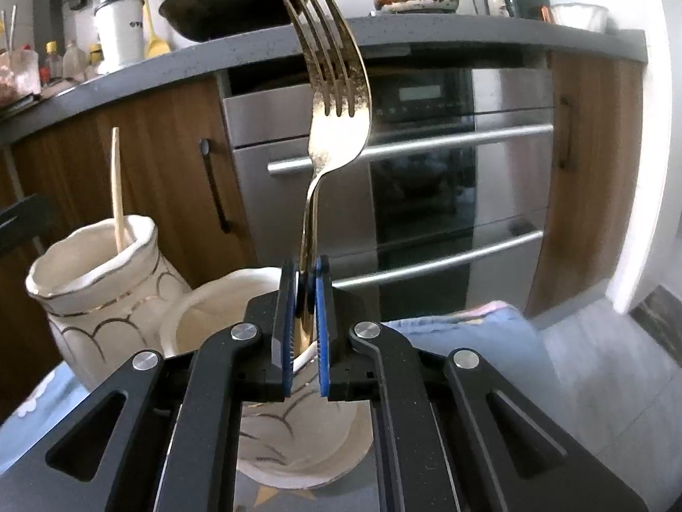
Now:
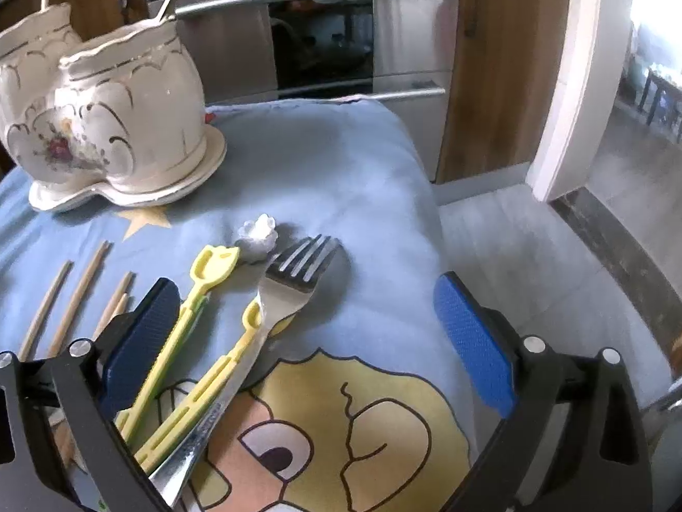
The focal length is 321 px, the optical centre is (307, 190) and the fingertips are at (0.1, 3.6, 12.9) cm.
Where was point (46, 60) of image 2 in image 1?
[138, 331]
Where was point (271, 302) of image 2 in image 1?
out of view
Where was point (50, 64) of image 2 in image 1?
[144, 335]
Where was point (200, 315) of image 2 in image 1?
out of view
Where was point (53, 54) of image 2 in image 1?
[146, 323]
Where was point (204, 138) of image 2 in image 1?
[349, 427]
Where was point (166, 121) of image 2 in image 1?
[324, 437]
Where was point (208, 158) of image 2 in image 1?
[353, 446]
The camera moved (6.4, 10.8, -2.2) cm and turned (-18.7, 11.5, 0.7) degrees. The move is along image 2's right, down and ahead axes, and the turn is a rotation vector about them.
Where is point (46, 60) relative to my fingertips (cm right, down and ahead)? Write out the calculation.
Same point in image 1: (138, 331)
Lens distortion: too large to triangulate
Depth by eye ~ 14.0 cm
Right of the camera ~ -16.5 cm
Down from the camera ~ -8.2 cm
From the fingertips = (right, down, depth) - fingertips = (-16.5, -8.2, 14.0) - (0.1, 3.6, 12.9) = (-16.6, -11.8, 1.1) cm
Between the fingers? no
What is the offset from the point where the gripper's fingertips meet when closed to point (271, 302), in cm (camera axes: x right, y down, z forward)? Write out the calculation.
Same point in image 1: out of view, so can't triangulate
Depth by eye ~ 13.7 cm
Right of the camera ~ -1.6 cm
Down from the camera ~ 5.0 cm
From the fingertips = (right, down, depth) - fingertips = (-1.6, 5.0, 13.7) - (0.1, 3.6, 12.9) = (-1.7, 1.4, 0.8) cm
Between the fingers? maybe
